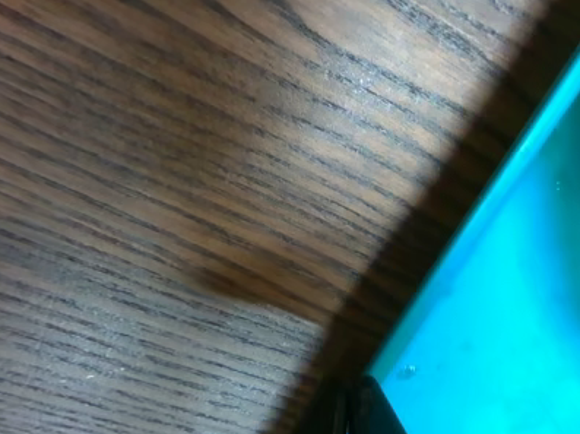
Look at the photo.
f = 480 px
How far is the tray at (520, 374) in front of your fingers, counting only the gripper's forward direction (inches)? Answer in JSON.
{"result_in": 0.8}
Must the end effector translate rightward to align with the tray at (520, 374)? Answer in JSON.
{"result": true}
